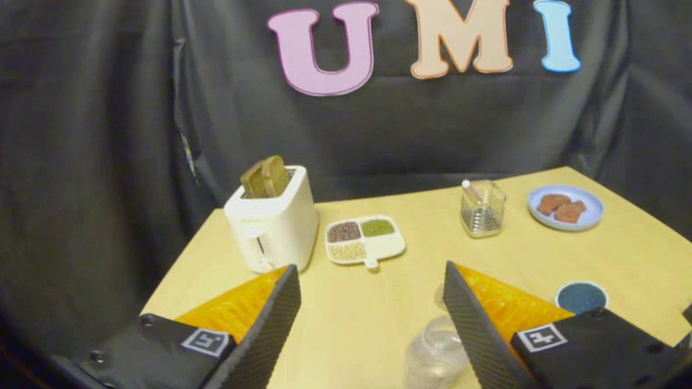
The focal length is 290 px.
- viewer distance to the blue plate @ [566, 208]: 20.5 in
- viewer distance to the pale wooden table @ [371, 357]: 12.7 in
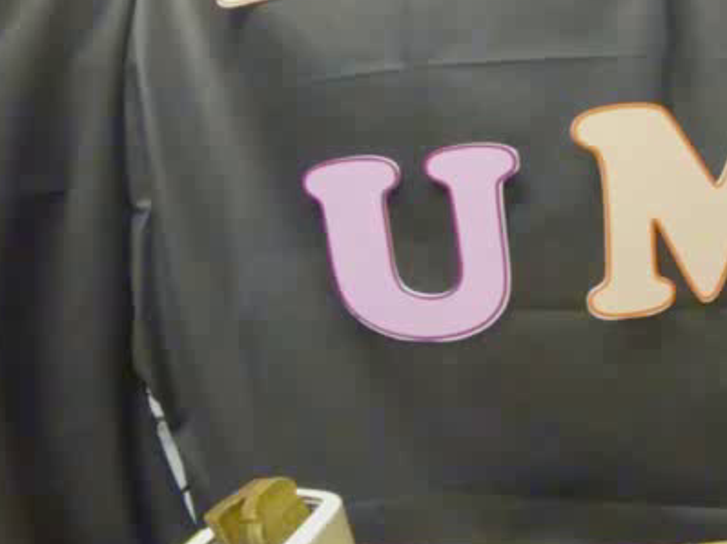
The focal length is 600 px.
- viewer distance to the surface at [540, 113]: 27.9 in
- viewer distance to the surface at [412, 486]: 33.2 in
